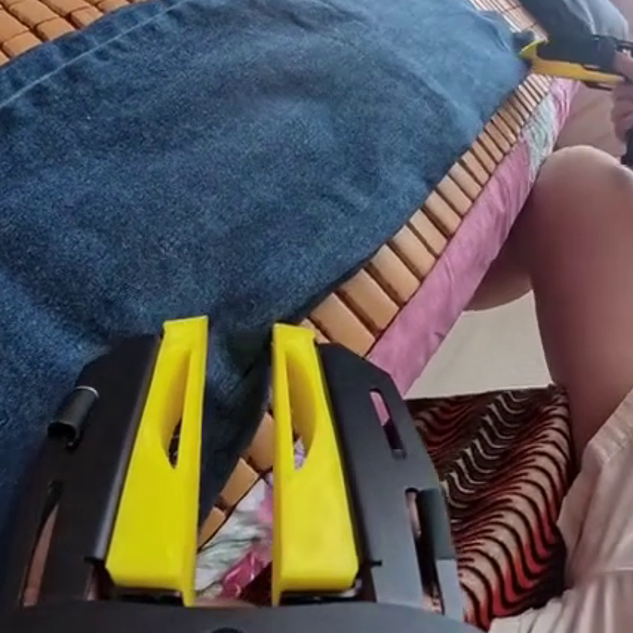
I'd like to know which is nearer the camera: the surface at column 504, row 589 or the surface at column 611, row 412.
surface at column 504, row 589

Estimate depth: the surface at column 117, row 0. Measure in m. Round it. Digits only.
0.23

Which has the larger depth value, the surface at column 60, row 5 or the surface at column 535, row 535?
surface at column 535, row 535

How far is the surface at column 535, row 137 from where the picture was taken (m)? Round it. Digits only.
0.46

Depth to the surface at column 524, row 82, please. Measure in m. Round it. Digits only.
0.48

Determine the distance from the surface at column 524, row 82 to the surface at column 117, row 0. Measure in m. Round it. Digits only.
0.49

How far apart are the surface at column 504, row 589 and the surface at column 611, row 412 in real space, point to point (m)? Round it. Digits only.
0.18

